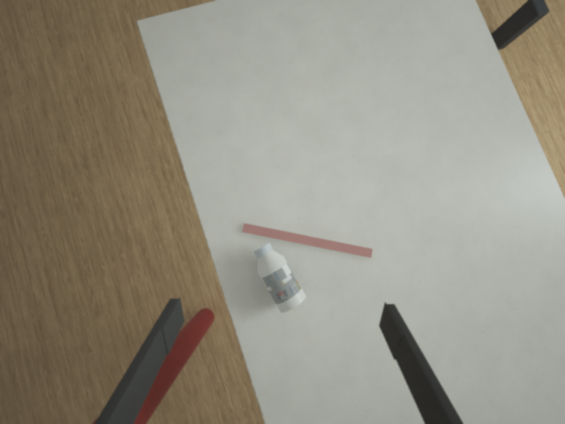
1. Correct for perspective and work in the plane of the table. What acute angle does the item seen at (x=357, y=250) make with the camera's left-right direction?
Approximately 11 deg.
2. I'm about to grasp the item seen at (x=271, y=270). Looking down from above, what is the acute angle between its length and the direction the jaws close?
Approximately 59 deg.
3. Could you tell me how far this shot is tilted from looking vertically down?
Approximately 7 deg.
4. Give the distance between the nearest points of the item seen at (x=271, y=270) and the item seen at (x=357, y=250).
Approximately 15 mm.
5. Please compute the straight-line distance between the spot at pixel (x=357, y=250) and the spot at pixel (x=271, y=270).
Approximately 163 mm.
